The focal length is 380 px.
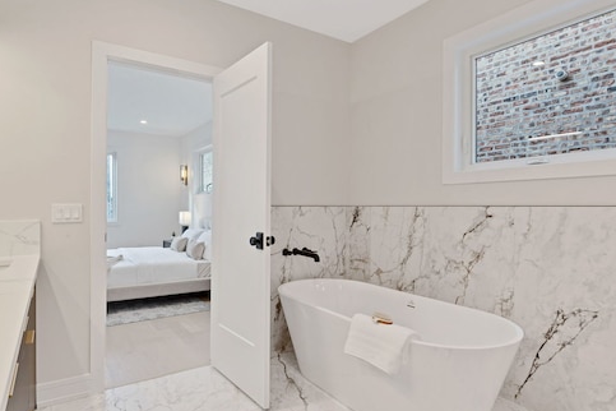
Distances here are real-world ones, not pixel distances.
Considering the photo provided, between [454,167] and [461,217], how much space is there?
340mm

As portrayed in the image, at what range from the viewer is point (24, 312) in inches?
40.1

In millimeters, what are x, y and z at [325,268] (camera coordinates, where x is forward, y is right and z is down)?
(3242, 143, 529)

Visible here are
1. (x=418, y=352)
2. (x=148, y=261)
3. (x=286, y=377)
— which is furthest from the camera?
(x=148, y=261)

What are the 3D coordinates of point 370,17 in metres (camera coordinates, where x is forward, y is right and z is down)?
(3.02, 0.48, -1.47)

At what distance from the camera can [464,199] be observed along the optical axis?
2.60 meters

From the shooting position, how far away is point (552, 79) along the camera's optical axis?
2.33 metres

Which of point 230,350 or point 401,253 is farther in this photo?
point 401,253

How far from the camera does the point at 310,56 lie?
3.22 m

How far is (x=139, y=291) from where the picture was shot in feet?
13.8

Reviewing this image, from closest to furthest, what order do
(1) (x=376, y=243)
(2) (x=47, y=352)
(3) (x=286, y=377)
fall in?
1. (2) (x=47, y=352)
2. (3) (x=286, y=377)
3. (1) (x=376, y=243)

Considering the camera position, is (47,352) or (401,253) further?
(401,253)

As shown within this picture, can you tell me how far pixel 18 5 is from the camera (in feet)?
6.66

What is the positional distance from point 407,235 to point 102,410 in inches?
89.7

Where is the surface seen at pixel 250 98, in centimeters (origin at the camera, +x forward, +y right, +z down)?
(231, -35, -65)

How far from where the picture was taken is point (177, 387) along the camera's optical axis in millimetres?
2403

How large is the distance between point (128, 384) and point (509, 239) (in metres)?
2.53

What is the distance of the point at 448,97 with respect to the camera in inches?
106

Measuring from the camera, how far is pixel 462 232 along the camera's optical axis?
2.60 meters

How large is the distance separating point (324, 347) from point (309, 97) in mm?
1967

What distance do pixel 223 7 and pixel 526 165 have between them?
2298 mm

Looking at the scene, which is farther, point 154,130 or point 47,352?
point 154,130

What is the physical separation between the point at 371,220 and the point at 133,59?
83.9 inches
